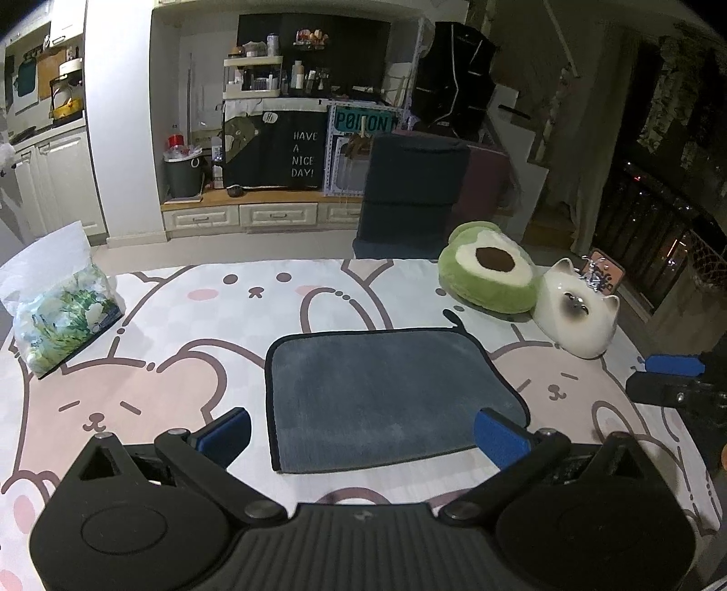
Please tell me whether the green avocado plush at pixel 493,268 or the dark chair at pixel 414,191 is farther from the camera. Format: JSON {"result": "dark chair"}
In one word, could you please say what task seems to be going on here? Folding
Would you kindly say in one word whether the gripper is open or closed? Open
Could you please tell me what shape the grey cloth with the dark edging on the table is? The grey cloth is roughly rectangular.
